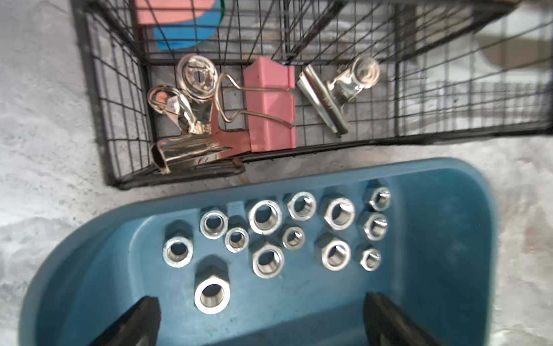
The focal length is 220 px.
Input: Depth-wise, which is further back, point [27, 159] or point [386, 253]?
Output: point [386, 253]
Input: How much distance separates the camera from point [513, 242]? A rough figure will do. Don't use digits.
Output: twenty-six centimetres
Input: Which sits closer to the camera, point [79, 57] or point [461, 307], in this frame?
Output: point [79, 57]
